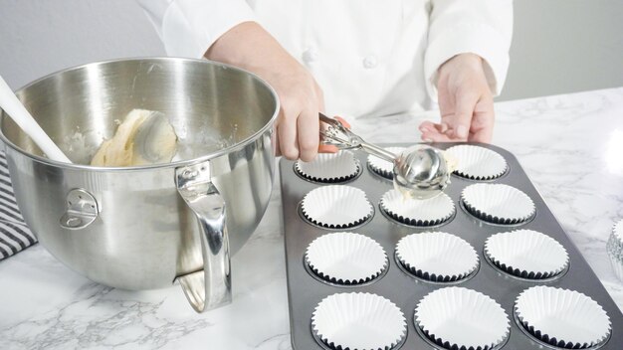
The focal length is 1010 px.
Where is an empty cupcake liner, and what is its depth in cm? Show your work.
Location: (526, 254)
Endpoints: (485, 246), (568, 262)
Size in the image = √((568 − 485)² + (262 − 246)²) = 85 px
Actual size ≈ 7.4 cm
Distance from the camera = focal length × actual size / size in the image = 1010 × 7.4 / 85 = 87.9 cm
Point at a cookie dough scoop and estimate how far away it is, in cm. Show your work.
Location: (407, 164)
Endpoints: (320, 128), (449, 183)
Size in the image = √((449 − 320)² + (183 − 128)²) = 140 px
Actual size ≈ 13.1 cm
Distance from the camera = focal length × actual size / size in the image = 1010 × 13.1 / 140 = 94.5 cm
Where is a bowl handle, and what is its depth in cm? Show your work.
Location: (211, 239)
Endpoints: (199, 163), (213, 306)
Size in the image = √((213 − 199)² + (306 − 163)²) = 144 px
Actual size ≈ 10.7 cm
Distance from the camera = focal length × actual size / size in the image = 1010 × 10.7 / 144 = 75.0 cm
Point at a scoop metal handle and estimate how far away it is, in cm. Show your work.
Location: (349, 139)
Endpoints: (318, 115), (394, 159)
Size in the image = √((394 − 318)² + (159 − 115)²) = 88 px
Actual size ≈ 8.3 cm
Distance from the camera = focal length × actual size / size in the image = 1010 × 8.3 / 88 = 95.3 cm
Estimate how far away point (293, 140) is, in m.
0.924
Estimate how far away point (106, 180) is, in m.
0.737
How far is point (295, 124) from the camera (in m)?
0.921
